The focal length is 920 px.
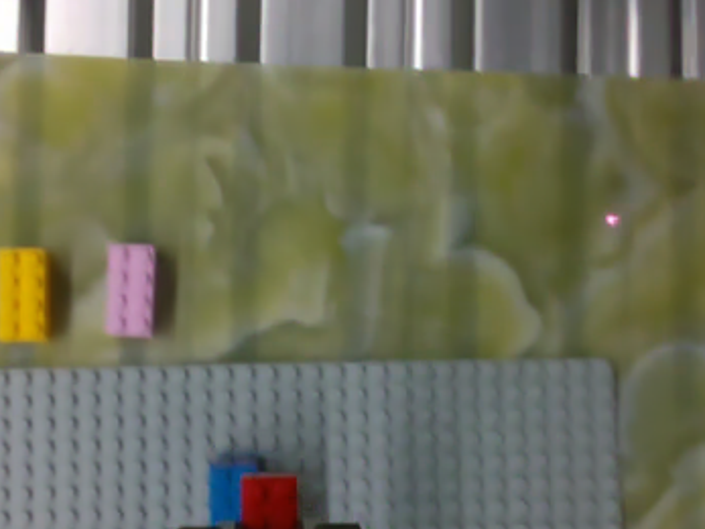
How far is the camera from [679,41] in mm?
350

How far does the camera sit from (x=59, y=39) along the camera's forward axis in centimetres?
33.2

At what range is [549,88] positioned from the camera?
343 mm

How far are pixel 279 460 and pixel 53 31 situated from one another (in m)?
0.176

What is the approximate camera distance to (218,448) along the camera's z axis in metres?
0.320

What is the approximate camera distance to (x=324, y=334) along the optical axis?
1.078 feet

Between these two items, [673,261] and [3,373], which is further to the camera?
[673,261]

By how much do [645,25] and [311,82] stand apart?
0.125m

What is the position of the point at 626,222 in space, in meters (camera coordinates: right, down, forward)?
(0.099, -0.015, 0.340)

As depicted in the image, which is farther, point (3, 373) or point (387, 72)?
point (387, 72)

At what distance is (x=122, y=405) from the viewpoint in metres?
0.319

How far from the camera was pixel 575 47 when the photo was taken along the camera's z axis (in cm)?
34.7

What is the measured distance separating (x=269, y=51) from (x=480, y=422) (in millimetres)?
154

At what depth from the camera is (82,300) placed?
1.059 feet

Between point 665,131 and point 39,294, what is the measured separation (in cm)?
23.2

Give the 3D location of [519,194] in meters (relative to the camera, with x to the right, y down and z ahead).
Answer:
(0.060, -0.025, 0.338)

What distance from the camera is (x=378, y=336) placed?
330 millimetres

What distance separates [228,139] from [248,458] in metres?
0.115

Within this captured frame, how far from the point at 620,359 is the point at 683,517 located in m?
0.059

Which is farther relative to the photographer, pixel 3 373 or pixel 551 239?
pixel 551 239

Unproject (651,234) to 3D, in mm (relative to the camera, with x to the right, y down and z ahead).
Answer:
(107, -10, 341)
